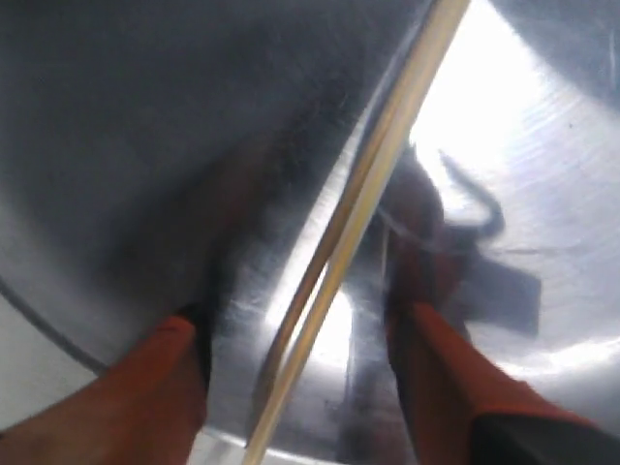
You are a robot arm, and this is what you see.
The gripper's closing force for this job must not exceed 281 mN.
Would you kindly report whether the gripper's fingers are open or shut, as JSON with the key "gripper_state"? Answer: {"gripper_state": "open"}
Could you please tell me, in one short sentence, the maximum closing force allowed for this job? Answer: The maximum closing force allowed is 281 mN.
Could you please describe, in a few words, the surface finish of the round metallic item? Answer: Shiny and reflective
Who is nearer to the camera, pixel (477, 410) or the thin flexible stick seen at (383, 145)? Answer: Pixel (477, 410) is the nearer one.
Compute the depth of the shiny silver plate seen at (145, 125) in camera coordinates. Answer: 4.3 inches or so.
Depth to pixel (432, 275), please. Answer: 4.6 inches from the camera.
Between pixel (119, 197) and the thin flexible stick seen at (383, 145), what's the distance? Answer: Somewhere around 2.5 inches.
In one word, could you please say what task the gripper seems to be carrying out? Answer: Grasping
